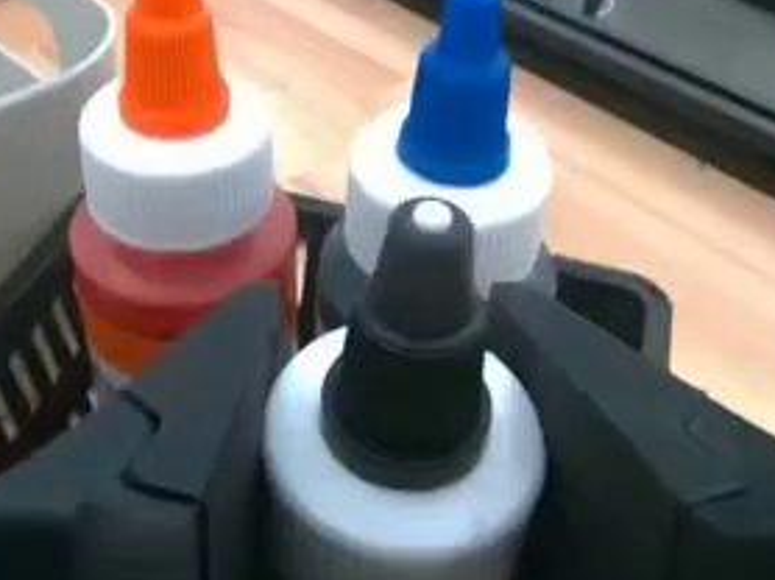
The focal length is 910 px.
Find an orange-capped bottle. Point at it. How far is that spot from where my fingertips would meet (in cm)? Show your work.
Where the fingertips would meet: pixel (401, 313), depth ~ 10.9 cm
Orange-capped bottle: pixel (182, 238), depth ~ 12.2 cm
Forward = object depth - fingertip depth = 12.2 - 10.9 = 1.3 cm
Right of the fingertips ~ -2.8 cm
Down from the fingertips ~ -0.8 cm
Total distance = sqrt(forward**2 + right**2 + down**2) = sqrt(1.3**2 + (-2.8)**2 + (-0.8)**2) = 3.2 cm
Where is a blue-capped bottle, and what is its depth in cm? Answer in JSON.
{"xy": [447, 146], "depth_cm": 11.2}
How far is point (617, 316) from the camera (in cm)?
16.1
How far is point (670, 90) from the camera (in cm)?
28.9
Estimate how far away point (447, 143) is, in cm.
11.2
